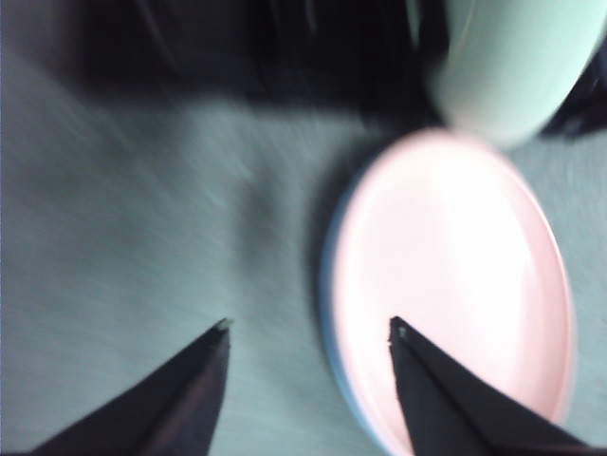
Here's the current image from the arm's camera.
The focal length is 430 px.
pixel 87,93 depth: 19.7 centimeters
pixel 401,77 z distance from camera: 23.7 centimeters
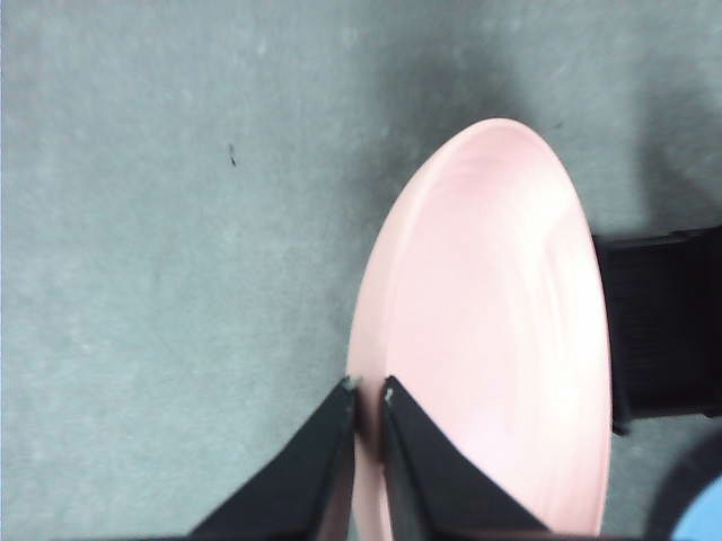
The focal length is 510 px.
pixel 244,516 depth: 7.2 centimeters
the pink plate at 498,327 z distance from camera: 22.1 centimeters
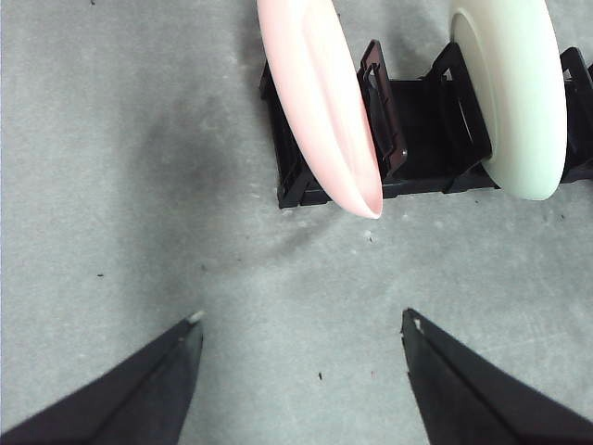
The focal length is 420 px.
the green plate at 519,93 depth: 26.4 centimeters
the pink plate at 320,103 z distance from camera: 21.9 centimeters
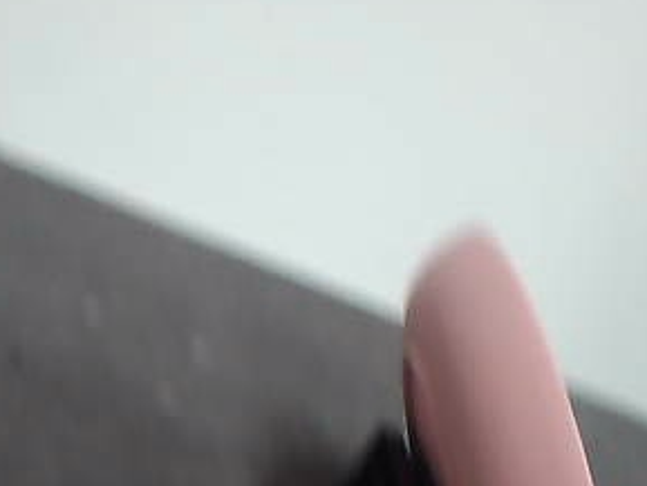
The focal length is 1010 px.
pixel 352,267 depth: 76.4 centimeters
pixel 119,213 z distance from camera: 71.8 centimeters
